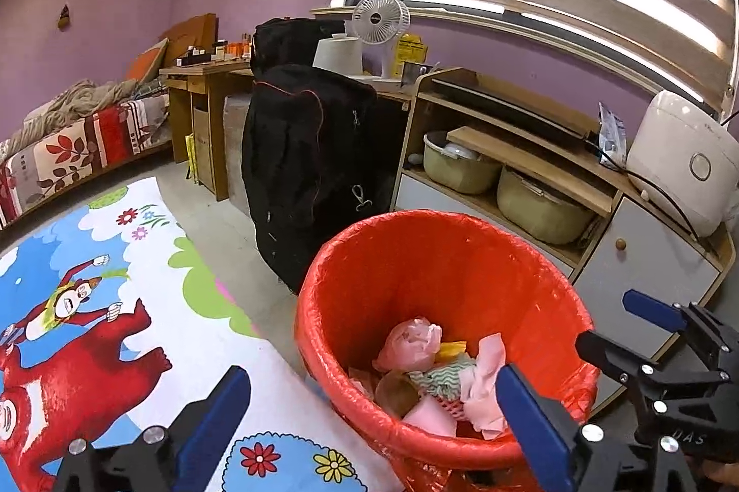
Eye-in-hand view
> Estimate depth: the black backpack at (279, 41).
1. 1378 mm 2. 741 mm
2.
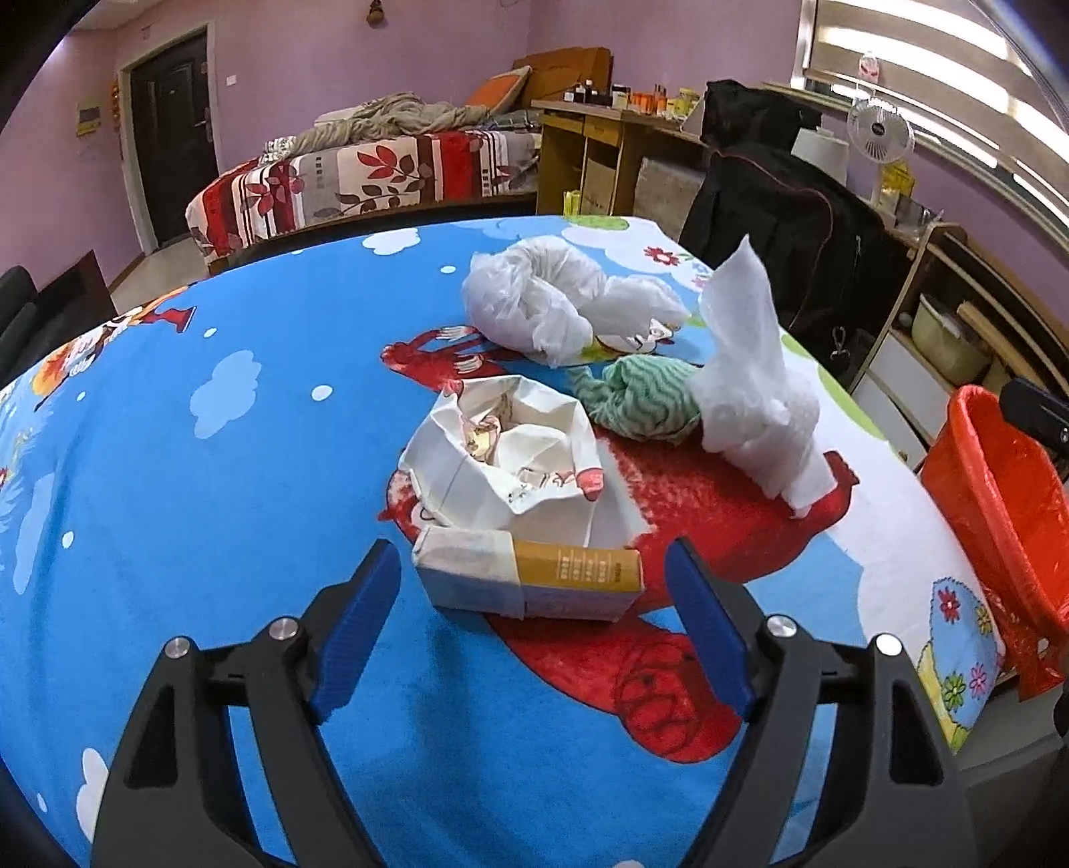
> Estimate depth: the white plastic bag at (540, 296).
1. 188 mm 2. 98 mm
1.
